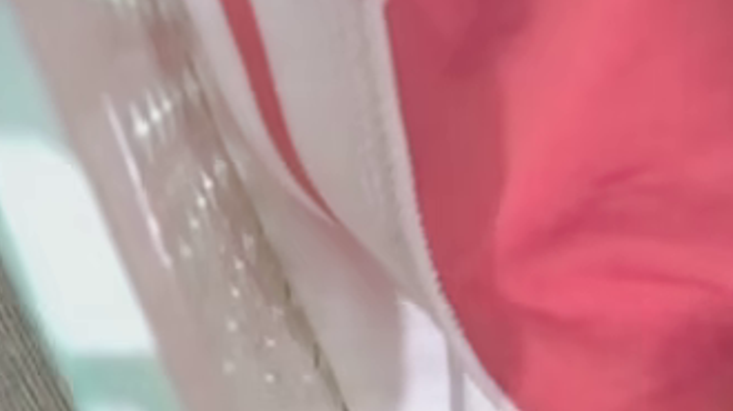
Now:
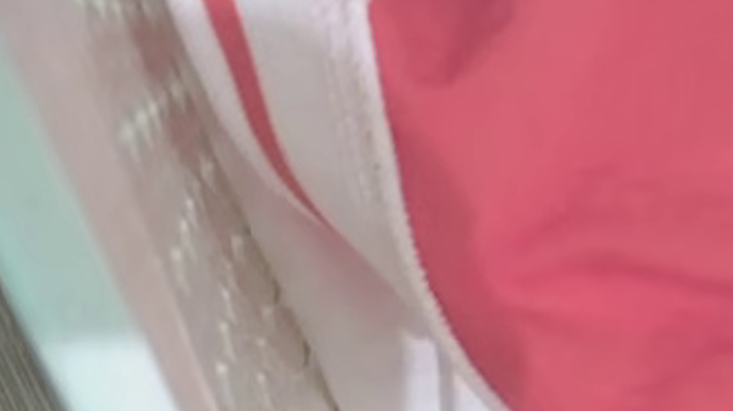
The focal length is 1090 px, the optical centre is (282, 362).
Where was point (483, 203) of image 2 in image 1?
moved
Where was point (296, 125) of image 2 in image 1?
moved
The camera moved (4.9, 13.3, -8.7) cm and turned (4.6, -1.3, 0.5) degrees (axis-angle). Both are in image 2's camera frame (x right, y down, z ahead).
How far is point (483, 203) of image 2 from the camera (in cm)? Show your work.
Match in image 1: it moved, so can't triangulate
Estimated depth ≈ 13.3 cm
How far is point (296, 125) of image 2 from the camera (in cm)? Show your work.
Match in image 1: it moved, so can't triangulate
Estimated depth ≈ 13.2 cm
